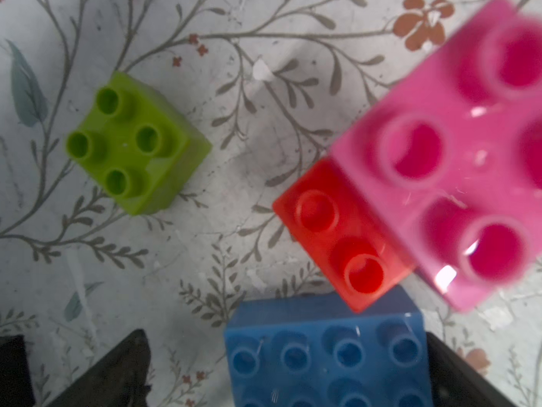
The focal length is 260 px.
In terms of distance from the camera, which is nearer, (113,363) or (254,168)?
(113,363)

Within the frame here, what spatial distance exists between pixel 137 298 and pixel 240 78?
3.69 inches

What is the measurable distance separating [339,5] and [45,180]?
0.439ft

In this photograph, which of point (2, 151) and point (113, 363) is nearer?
point (113, 363)

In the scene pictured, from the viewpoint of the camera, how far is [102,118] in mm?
86

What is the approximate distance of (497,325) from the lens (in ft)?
0.29

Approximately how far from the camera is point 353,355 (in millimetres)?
79

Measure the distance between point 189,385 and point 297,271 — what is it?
0.07m

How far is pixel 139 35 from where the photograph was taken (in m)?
0.10

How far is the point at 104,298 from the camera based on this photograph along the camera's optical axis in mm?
116

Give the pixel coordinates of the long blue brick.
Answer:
[328, 363]

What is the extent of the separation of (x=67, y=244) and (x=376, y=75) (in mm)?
140

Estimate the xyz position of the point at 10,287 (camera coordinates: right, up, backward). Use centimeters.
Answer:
(-11.5, -3.4, -12.4)

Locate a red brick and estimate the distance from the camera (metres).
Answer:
(335, 243), 0.059 metres

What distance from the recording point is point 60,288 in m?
0.12

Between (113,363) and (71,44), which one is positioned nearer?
(113,363)

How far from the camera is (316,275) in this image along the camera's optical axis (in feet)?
0.33

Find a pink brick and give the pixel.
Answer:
(487, 155)

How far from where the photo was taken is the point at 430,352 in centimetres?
8.2

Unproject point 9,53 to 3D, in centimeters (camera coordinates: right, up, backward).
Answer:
(-10.6, 5.7, -11.2)
